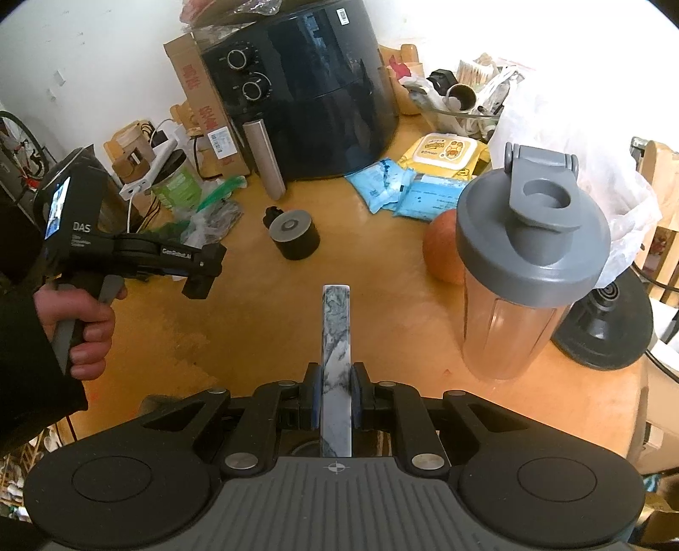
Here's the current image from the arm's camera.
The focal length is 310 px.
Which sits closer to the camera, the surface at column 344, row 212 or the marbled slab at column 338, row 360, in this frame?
marbled slab at column 338, row 360
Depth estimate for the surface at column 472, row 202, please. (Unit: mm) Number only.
151
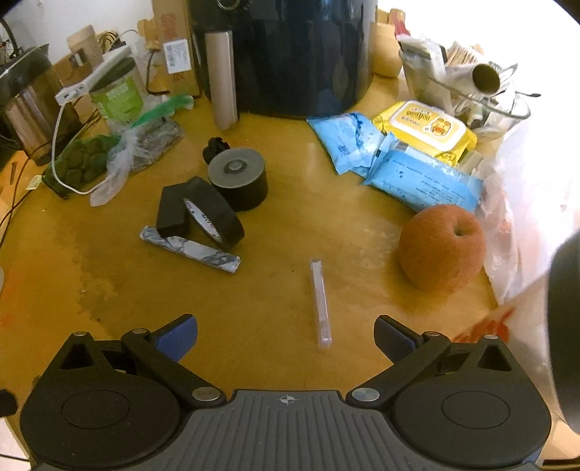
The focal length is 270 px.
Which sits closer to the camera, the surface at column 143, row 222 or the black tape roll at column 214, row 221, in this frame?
black tape roll at column 214, row 221
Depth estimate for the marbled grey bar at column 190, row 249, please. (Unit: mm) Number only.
248
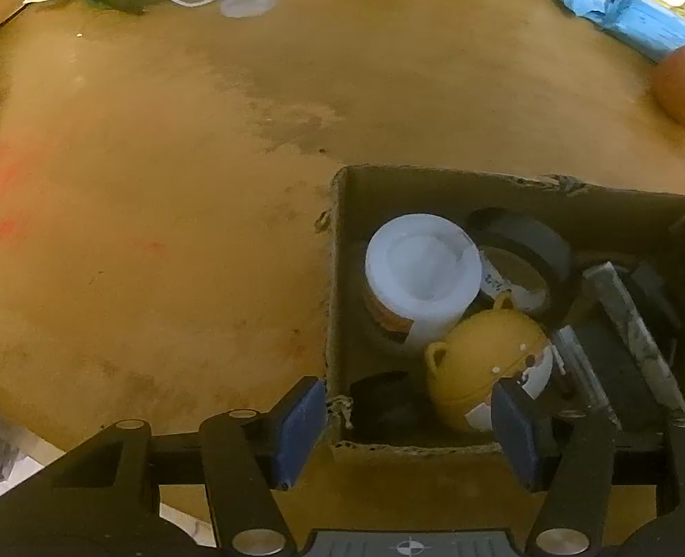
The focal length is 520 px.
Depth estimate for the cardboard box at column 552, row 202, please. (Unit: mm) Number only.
254
